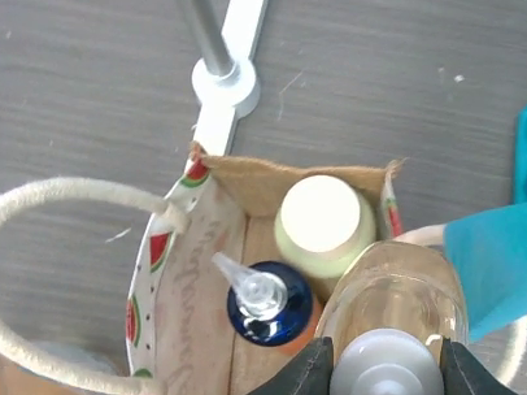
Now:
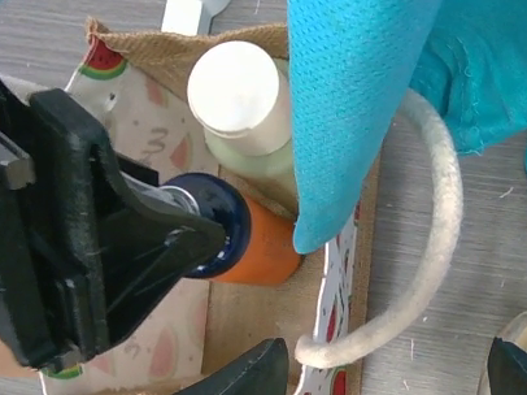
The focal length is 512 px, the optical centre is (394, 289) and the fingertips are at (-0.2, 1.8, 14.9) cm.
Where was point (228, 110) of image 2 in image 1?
[317, 230]
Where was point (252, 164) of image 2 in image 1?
[316, 267]
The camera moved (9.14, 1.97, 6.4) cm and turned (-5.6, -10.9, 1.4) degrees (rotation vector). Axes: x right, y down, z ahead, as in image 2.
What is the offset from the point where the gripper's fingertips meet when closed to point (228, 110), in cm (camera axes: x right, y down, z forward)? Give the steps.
Same point in image 1: (317, 230)
Lens distortion: small
Without the rotation = (317, 230) rotated by (5.6, 10.9, -1.4) degrees = (413, 180)
Shift in x = 413 - 228 = 185 px
Pixels from centre = 413 - 394 = 19 px
Depth = (focal length × move right - pixels from centre × move ahead) / shift = (512 × 9.14 - 19 × 6.4) / 185 = (4679.68 - 121.6) / 185 = 4558.08 / 185 = 24.6 cm
Right of the camera = (x - centre x) × depth / focal length = (228 - 394) × 24.6 / 512 = -8.0 cm
Down from the camera = (y - centre y) × depth / focal length = (110 - 289) × 24.6 / 512 = -8.6 cm
From the fingertips = (right, down, depth) - fingertips = (-8.0, -8.6, 24.6) - (-0.2, 1.8, 14.9) = (-7.8, -10.4, 9.7) cm
Between the fingers? no
